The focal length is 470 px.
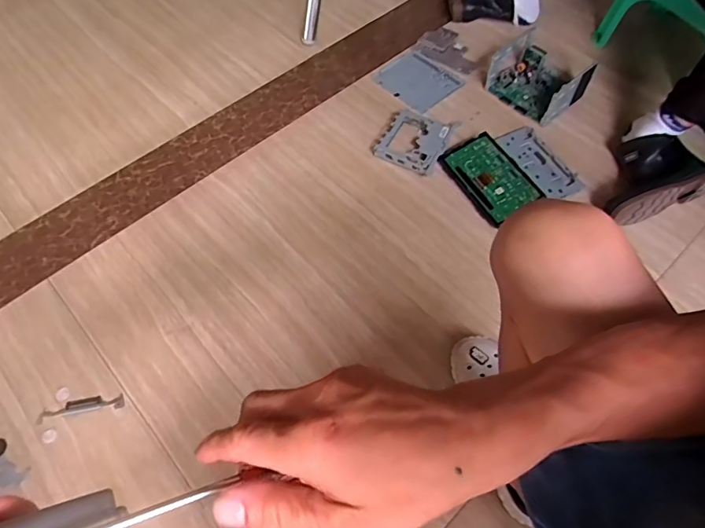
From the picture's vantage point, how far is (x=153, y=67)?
1.20 m

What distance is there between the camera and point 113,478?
2.333 ft

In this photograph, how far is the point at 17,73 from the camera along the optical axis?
119.4cm

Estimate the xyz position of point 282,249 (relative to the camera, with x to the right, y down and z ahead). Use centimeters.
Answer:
(-13.6, -2.8, 92.4)

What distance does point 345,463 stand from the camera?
21.8 centimetres

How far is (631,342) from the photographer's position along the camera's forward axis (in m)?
0.30

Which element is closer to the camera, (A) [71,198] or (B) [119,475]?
(B) [119,475]

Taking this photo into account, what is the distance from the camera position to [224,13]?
1295mm

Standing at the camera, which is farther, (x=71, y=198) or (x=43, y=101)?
(x=43, y=101)

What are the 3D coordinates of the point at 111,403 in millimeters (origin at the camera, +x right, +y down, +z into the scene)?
(-396, 229, 777)

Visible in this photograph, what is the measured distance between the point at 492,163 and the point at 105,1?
117.8 centimetres

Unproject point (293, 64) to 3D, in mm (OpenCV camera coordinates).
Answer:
(-148, -504, 1195)

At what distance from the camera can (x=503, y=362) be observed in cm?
52.6

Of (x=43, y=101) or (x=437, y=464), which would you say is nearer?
(x=437, y=464)

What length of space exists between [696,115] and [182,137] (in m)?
1.03

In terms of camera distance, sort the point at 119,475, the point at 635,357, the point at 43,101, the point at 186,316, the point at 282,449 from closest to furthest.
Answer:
the point at 282,449
the point at 635,357
the point at 119,475
the point at 186,316
the point at 43,101

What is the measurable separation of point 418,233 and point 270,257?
0.30 meters

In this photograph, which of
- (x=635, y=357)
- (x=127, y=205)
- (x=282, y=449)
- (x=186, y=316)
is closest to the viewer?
(x=282, y=449)

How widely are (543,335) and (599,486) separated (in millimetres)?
138

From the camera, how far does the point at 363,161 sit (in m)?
1.01

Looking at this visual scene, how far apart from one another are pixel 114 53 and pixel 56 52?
0.499 ft

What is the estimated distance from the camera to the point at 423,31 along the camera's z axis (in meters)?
1.21

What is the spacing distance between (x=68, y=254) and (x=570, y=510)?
3.090 feet
